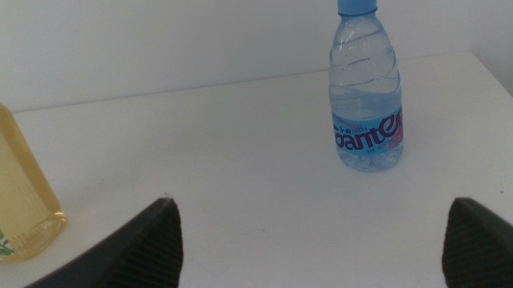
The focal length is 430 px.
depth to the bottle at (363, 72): 366 millimeters
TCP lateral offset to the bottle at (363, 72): 56 millimeters to the right
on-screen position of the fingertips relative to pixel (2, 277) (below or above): above
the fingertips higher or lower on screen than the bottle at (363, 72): lower
